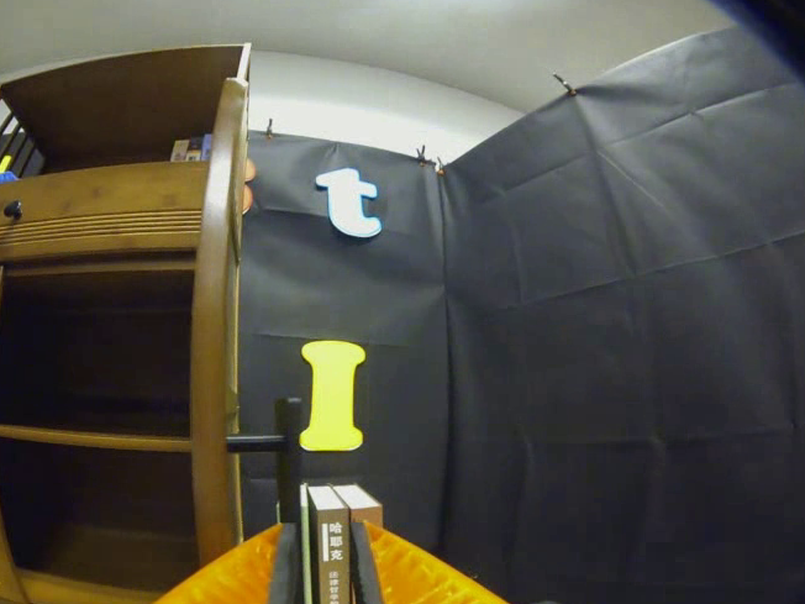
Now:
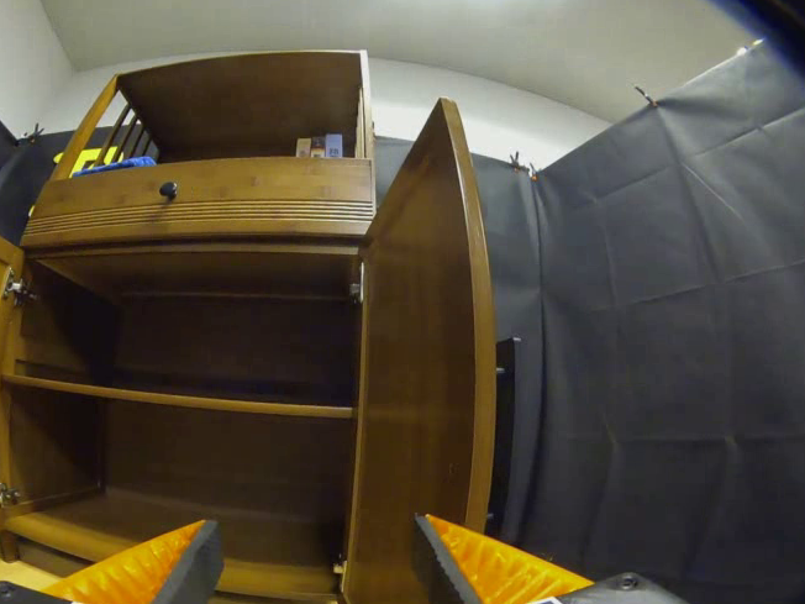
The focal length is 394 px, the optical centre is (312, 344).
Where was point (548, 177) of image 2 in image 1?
[455, 171]
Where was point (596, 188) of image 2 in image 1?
[504, 180]
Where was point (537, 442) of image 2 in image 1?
[447, 446]
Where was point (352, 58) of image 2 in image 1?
[233, 53]
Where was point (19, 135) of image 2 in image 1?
out of view
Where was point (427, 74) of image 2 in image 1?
[339, 70]
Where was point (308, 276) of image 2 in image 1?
[161, 293]
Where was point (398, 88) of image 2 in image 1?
[306, 84]
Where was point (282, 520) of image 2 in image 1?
[176, 546]
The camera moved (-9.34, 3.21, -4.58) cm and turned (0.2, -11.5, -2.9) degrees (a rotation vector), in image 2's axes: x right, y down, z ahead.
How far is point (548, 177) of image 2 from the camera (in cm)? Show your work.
In image 1: (455, 171)
Lens distortion: too large to triangulate
Depth by eye ~ 113.7 cm
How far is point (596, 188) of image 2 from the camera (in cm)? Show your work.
In image 1: (504, 180)
Lens distortion: too large to triangulate
Depth by eye ~ 89.2 cm
